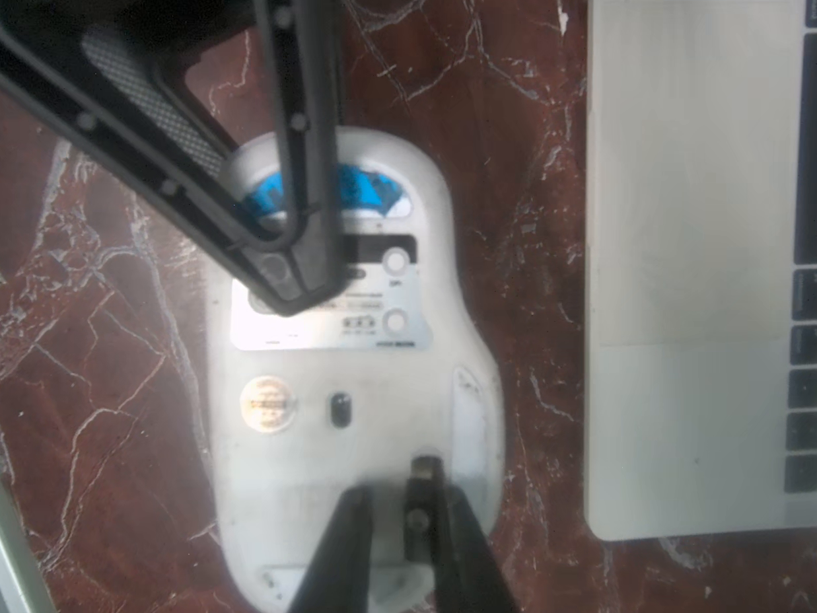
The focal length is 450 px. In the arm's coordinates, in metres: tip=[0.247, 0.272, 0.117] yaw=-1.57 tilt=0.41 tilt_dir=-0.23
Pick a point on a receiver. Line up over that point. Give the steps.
Receiver: at (424, 485)
Where the gripper would land: (401, 510)
Error right in the picture: about 0.005 m
Error up in the picture: about 0.007 m
Picture right, in the arm's axes = (cos(yaw), sin(yaw)) = (cos(-1.57), sin(-1.57)) = (0.001, -1.000)
Picture up, in the arm's axes = (-sin(yaw), cos(yaw)) = (1.000, 0.001)
Move = error right * picture right + error up * picture up = 0.005 * (0.001, -1.000) + 0.007 * (1.000, 0.001) = (0.007, -0.005) m
Goal = tip + move = (0.247, 0.272) + (0.007, -0.005) = (0.254, 0.267) m
Distance to move = sqrt(0.007^2 + (-0.005)^2) = 0.009 m
Lined up before the move (within 0.02 m)? 0.009 < 0.02, so yes
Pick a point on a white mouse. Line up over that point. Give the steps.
White mouse: at (351, 389)
Where the gripper would land: (401, 510)
Error right in the picture: about -0.010 m
Error up in the picture: about 0.025 m
Picture right, in the arm's axes = (cos(yaw), sin(yaw)) = (cos(-1.57), sin(-1.57)) = (0.001, -1.000)
Picture up, in the arm's axes = (-sin(yaw), cos(yaw)) = (1.000, 0.001)
Move = error right * picture right + error up * picture up = -0.010 * (0.001, -1.000) + 0.025 * (1.000, 0.001) = (0.025, 0.010) m
Goal = tip + move = (0.247, 0.272) + (0.025, 0.010) = (0.272, 0.282) m
Distance to move = sqrt(0.025^2 + 0.010^2) = 0.027 m
Lined up before the move (within 0.02 m)? 0.027 >= 0.02, so no
